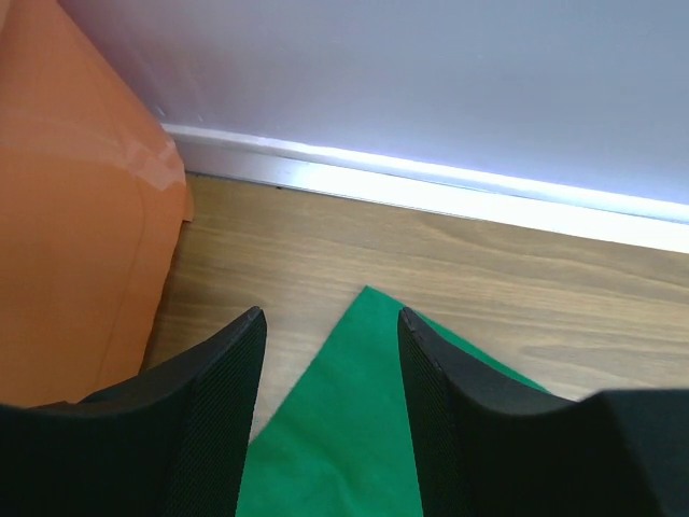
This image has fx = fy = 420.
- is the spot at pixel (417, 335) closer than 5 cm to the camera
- No.
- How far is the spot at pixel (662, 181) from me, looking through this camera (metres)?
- It's roughly 0.225 m from the lens.
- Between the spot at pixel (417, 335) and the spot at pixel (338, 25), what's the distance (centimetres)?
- Somewhere around 12.6 cm.
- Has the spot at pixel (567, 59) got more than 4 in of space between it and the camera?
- Yes.
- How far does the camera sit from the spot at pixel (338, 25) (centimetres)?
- Around 16.5 cm.
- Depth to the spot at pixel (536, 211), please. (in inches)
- 9.8 in.
